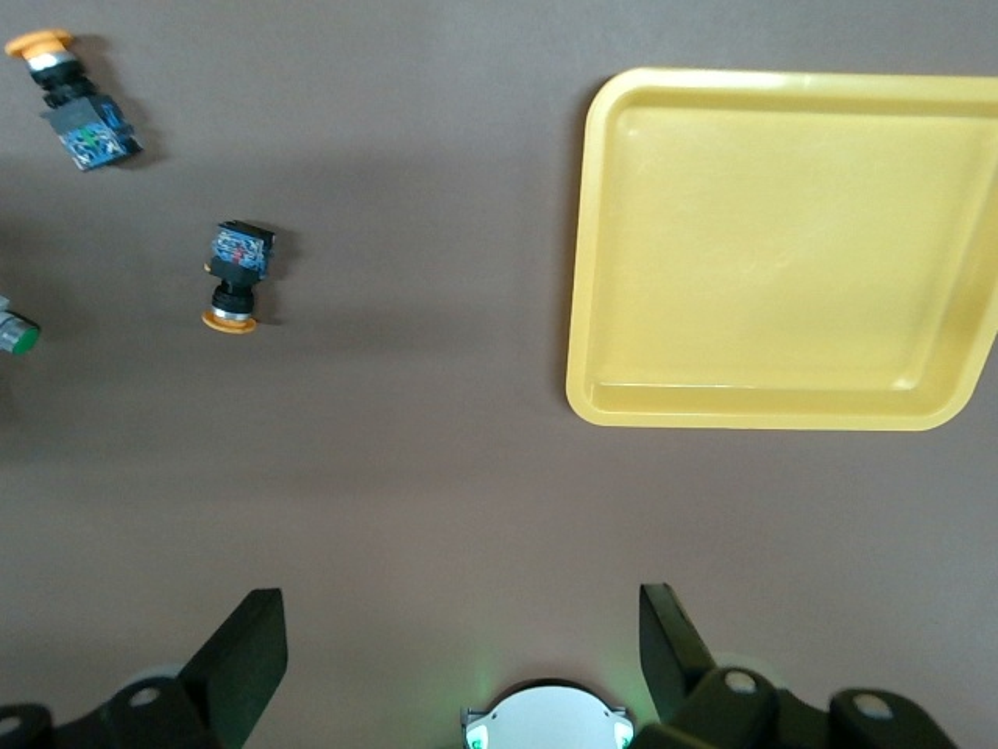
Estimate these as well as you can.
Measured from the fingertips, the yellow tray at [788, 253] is 40.8 centimetres away.
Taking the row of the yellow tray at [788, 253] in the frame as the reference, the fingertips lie below it.
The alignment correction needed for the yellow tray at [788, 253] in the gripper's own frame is 23.4 centimetres right and 11.9 centimetres up.
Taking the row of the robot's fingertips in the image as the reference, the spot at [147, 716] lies below it.
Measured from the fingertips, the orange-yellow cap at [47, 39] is 43.7 centimetres away.
